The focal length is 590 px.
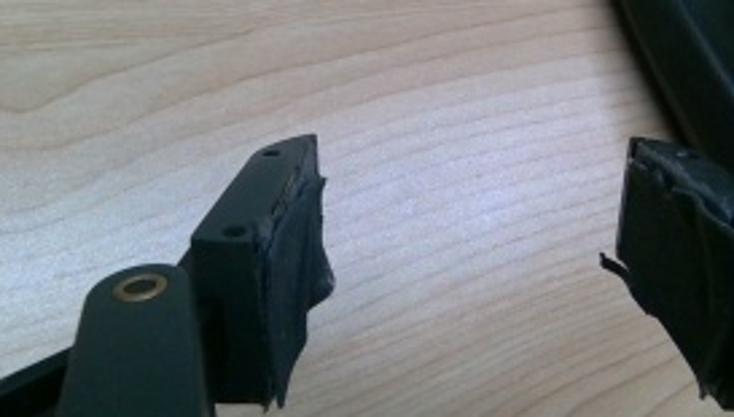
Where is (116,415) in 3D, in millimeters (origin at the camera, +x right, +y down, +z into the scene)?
(-22, 18, 55)

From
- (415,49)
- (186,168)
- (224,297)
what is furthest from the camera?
(415,49)

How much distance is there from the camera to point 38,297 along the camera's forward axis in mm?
129

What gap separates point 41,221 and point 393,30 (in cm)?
10.3

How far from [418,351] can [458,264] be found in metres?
0.024

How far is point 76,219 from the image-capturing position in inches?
5.32

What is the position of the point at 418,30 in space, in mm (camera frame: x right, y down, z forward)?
(16, -54, 173)

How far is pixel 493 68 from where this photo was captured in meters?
0.174

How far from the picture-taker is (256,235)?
74mm

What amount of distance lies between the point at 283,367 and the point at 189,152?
7.9 cm

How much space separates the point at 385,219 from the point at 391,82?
4.1 cm

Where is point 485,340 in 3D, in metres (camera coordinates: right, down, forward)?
(0.030, 0.033, 0.146)

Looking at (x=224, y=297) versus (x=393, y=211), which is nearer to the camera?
(x=224, y=297)

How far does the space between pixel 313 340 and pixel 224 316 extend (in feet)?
0.210

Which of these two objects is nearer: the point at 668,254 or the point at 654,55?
the point at 668,254

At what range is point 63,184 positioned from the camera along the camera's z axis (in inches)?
5.40

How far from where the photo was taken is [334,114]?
0.517ft

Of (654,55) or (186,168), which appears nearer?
(186,168)

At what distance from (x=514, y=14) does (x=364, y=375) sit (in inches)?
4.79

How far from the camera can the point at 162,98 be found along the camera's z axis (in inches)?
5.85

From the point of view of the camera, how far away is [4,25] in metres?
0.146

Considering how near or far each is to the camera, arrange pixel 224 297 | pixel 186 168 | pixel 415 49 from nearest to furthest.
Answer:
1. pixel 224 297
2. pixel 186 168
3. pixel 415 49

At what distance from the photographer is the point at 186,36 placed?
6.13 inches
